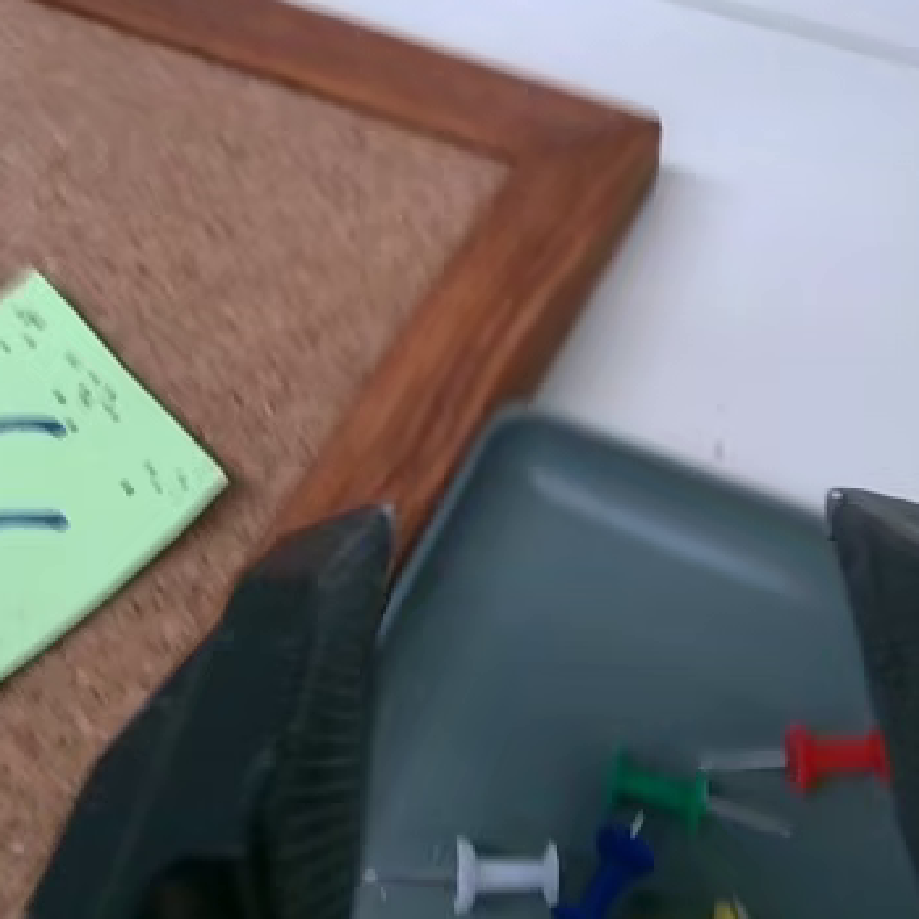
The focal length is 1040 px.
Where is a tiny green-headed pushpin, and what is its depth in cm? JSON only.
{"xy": [681, 794], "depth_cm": 12.9}
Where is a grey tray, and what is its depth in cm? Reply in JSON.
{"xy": [694, 581], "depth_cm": 14.2}
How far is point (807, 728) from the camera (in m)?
0.132
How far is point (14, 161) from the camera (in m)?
0.176
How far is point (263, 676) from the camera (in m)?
0.070
